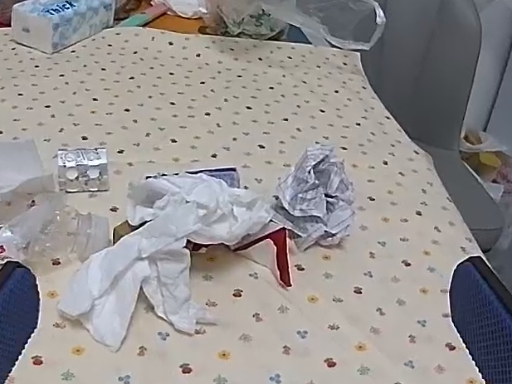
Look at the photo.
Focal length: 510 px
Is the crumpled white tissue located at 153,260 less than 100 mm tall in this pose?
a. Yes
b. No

a.

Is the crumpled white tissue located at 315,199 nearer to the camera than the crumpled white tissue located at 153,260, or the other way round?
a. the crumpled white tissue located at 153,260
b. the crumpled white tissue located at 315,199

a.

